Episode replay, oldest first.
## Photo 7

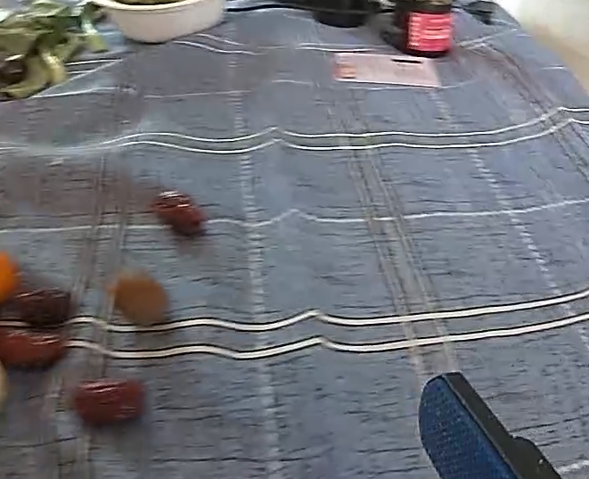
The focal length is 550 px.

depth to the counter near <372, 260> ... 27.2 centimetres.
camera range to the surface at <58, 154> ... 31.2 centimetres.
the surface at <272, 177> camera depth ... 32.0 centimetres.
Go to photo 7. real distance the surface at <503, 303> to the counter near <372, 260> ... 7.0 centimetres.
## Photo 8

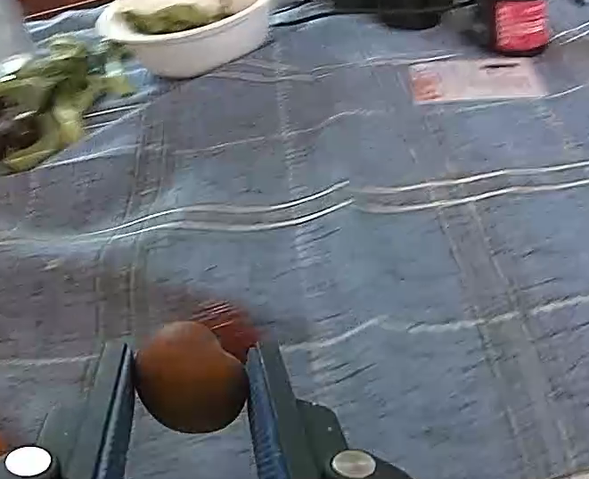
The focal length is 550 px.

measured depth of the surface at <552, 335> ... 18.5 centimetres.
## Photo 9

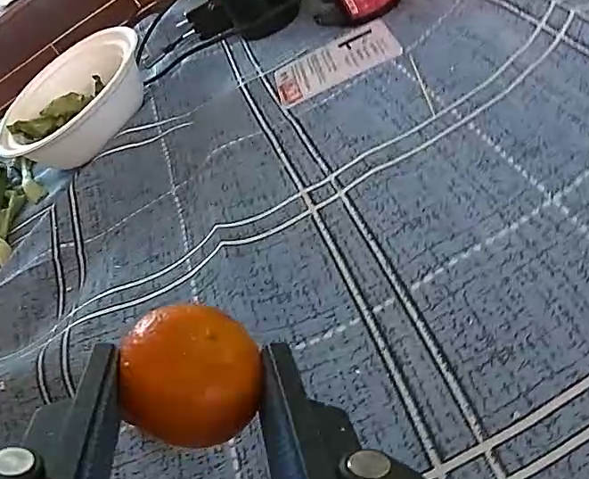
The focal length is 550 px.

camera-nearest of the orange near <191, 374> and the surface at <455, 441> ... The orange near <191, 374>.
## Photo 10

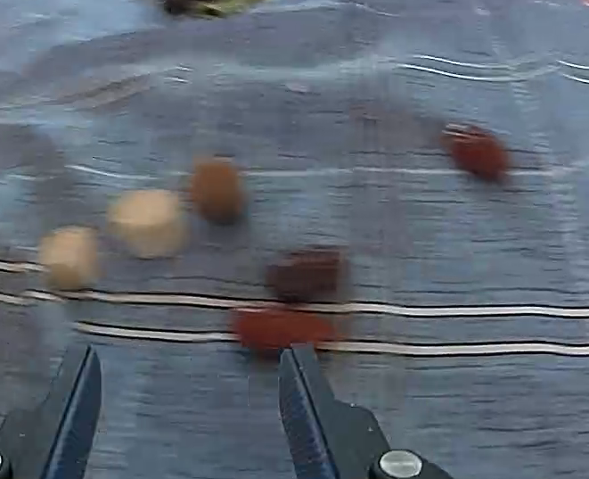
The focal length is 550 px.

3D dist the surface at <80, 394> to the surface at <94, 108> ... 23.7 centimetres.
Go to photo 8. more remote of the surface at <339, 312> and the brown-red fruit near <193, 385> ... The surface at <339, 312>.
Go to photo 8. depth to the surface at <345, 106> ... 32.8 centimetres.
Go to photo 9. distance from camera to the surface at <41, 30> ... 98.7 centimetres.
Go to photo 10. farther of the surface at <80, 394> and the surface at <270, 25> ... The surface at <270, 25>.
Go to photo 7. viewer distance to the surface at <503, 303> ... 25.3 centimetres.
